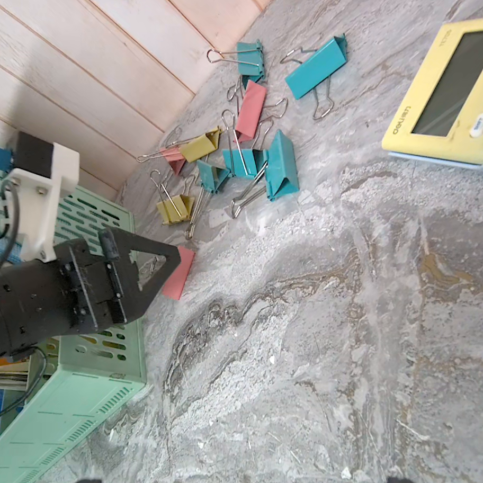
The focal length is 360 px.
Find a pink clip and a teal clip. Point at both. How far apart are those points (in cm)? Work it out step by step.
Pink clip: pixel (253, 99), depth ≈ 35.6 cm
Teal clip: pixel (282, 172), depth ≈ 29.3 cm
Difference across the image ≈ 9.1 cm
Depth difference = 35.6 - 29.3 = 6.3 cm
Straight-line distance = sqrt(difference across the image^2 + depth difference^2) = sqrt(9.1^2 + 6.3^2) = 11.1 cm
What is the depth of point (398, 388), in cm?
19.7
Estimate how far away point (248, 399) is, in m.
0.27
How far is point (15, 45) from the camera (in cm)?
45.7
